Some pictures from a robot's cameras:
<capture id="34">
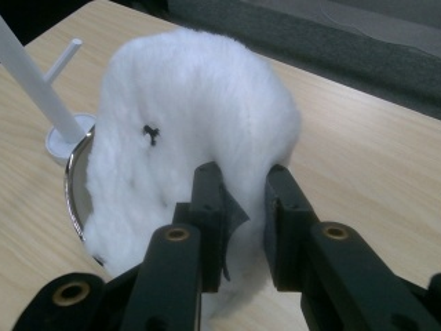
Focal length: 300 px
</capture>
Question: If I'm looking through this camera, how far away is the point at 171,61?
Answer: About 0.12 metres

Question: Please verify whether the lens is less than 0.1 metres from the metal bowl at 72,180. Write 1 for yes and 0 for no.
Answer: 0

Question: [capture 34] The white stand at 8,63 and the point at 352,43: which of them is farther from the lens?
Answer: The point at 352,43

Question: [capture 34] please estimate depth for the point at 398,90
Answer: About 1.20 metres

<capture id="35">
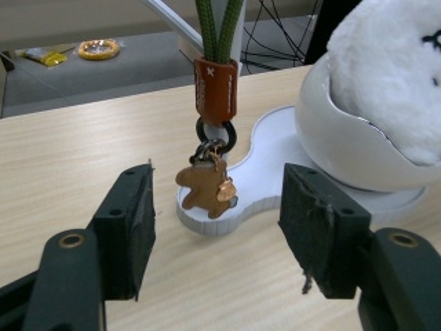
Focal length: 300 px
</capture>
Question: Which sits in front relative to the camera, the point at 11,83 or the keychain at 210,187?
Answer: The keychain at 210,187

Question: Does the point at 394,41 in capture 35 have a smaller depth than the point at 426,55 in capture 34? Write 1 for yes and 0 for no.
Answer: 1

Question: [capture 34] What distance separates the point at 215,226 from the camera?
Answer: About 0.08 metres

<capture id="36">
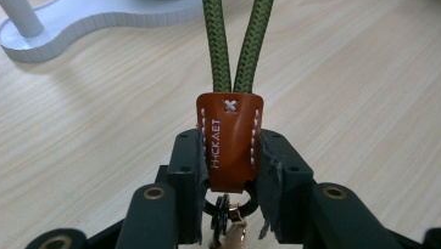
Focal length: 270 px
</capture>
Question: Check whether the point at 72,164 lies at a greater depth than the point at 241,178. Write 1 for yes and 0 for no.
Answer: 1

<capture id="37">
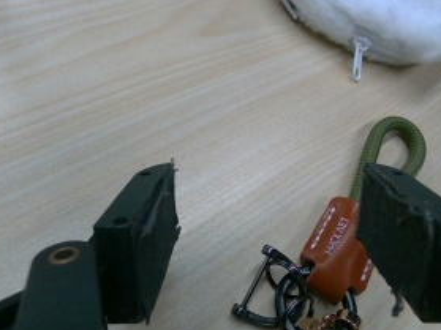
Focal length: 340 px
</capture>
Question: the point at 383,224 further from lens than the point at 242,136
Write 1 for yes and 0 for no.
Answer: 0

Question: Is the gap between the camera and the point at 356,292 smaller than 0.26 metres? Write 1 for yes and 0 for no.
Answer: 1

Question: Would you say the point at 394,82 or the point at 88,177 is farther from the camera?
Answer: The point at 394,82

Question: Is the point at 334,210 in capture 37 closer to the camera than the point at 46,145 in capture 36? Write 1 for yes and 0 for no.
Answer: 1

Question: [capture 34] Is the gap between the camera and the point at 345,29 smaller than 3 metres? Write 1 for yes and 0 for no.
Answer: 1

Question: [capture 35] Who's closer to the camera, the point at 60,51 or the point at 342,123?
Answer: The point at 342,123

